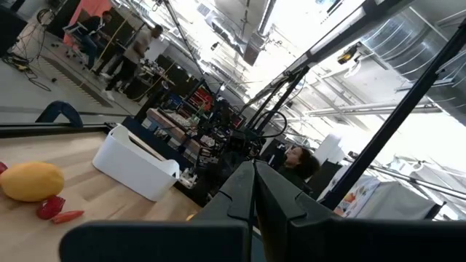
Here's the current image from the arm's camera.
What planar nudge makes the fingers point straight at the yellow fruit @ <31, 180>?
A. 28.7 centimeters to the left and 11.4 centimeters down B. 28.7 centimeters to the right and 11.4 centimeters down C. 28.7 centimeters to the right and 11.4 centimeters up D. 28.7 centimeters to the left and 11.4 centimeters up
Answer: A.
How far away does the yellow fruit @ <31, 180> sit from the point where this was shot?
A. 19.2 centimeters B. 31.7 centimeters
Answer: B.
